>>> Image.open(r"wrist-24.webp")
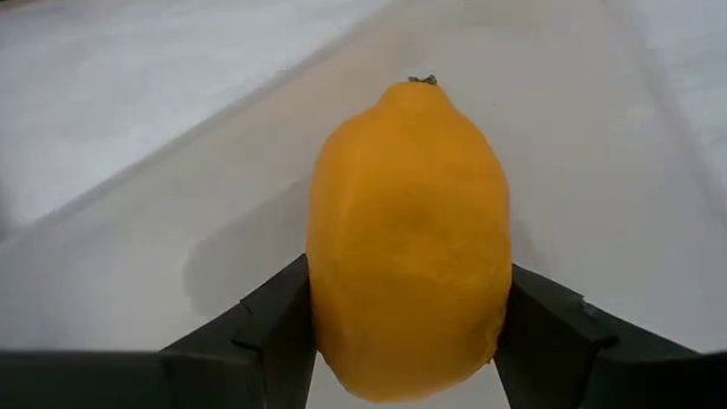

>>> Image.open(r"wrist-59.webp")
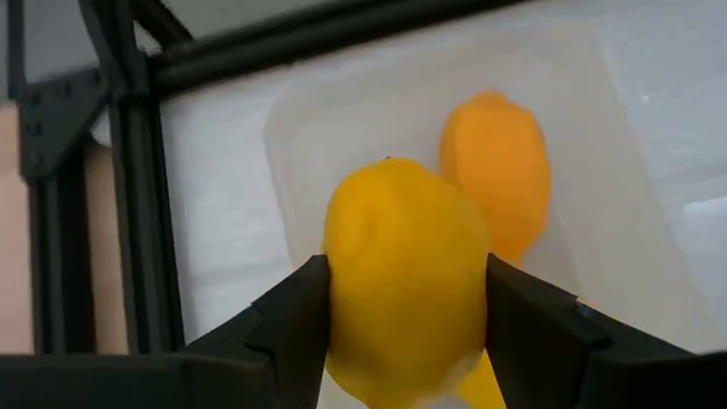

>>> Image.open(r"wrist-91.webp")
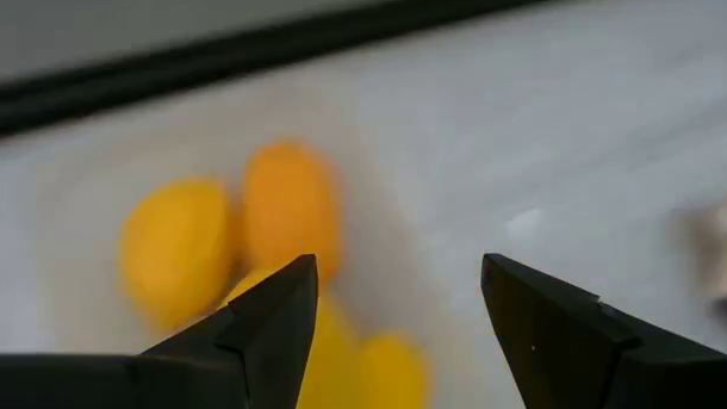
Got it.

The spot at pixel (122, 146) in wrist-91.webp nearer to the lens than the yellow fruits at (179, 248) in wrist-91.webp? no
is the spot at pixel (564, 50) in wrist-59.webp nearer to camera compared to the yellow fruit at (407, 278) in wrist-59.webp no
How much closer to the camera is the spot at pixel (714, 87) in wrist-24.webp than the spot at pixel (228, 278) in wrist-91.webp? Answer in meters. 0.044 metres
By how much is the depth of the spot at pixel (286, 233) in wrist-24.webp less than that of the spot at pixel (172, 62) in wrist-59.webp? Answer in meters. 0.096 metres
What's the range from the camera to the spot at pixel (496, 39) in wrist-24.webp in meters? 0.124 metres
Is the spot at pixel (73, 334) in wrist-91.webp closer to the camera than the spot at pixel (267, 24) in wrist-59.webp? yes
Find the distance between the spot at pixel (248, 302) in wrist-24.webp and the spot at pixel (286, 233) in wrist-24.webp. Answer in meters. 0.054 metres
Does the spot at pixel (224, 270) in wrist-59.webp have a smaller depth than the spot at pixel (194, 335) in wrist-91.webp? no
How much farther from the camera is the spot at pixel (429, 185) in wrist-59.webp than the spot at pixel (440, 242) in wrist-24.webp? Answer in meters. 0.025 metres
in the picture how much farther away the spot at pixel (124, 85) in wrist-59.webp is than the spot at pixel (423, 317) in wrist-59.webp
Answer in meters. 0.129 metres
